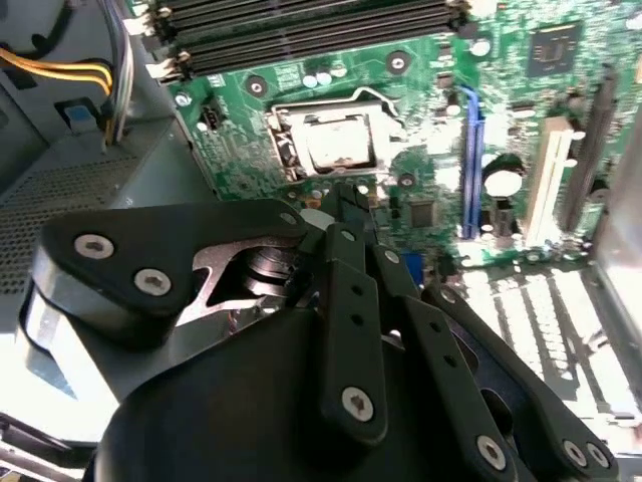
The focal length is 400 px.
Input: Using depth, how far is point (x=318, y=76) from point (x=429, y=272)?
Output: 16.5 cm.
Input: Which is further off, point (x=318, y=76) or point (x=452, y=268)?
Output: Point (x=452, y=268).
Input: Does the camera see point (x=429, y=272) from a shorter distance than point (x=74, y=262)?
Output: No.
